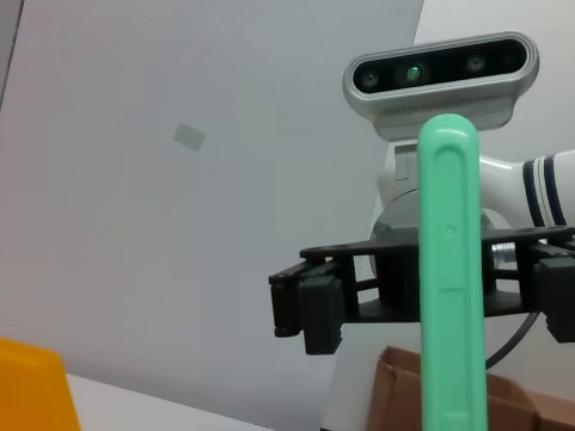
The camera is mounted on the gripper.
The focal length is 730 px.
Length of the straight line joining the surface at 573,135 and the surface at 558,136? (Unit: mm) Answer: About 43 mm.
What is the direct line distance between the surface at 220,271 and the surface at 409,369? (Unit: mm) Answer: Just about 2037 mm.
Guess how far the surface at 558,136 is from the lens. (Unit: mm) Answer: 2427 mm from the camera.
